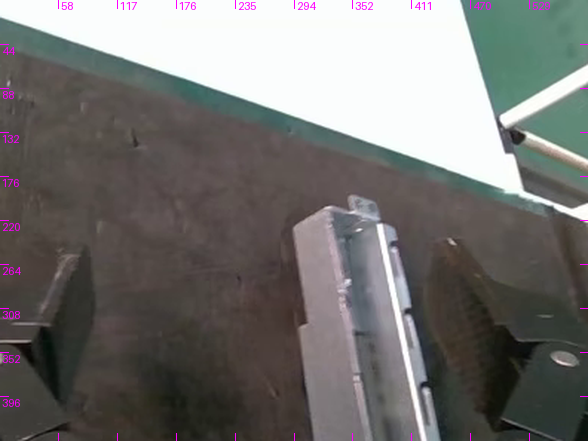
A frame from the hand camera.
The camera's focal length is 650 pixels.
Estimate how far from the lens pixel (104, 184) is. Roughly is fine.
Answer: 19 cm
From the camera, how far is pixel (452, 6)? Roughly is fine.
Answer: 69 cm
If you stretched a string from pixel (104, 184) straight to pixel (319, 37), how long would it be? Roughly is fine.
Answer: 32 cm
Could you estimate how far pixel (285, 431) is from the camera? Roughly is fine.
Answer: 20 cm
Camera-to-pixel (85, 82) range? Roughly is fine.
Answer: 20 cm
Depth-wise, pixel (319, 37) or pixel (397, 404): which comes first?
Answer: Pixel (397, 404)
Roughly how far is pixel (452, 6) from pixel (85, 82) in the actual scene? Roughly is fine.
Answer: 57 cm
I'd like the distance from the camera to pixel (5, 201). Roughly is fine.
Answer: 16 cm
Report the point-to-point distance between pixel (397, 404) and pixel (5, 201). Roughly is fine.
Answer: 13 cm
